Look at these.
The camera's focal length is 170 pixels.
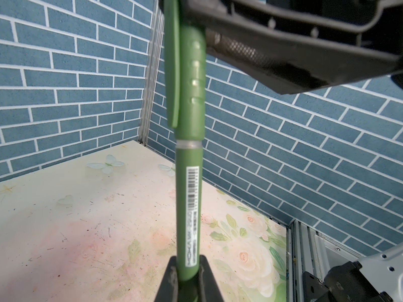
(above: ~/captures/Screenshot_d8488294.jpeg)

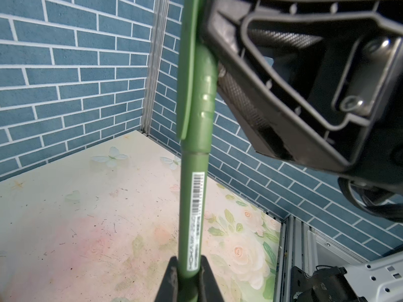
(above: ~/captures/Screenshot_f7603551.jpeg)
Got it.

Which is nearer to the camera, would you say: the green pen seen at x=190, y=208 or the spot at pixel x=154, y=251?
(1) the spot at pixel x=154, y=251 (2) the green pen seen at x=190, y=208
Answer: 2
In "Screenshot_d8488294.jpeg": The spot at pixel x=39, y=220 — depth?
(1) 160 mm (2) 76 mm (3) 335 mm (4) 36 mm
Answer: 3
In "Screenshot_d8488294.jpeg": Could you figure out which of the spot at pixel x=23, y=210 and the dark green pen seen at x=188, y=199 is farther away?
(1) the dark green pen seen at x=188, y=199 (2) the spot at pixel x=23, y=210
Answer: 2
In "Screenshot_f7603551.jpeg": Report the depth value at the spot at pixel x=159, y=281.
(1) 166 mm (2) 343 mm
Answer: 2
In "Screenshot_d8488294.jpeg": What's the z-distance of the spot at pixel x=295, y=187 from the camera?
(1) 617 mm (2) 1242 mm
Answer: 1
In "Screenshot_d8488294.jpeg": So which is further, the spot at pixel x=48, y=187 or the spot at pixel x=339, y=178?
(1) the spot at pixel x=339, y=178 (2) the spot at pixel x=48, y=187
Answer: 1
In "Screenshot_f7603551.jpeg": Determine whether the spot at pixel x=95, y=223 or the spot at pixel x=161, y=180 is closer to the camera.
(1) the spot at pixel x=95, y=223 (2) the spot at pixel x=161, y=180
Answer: 1
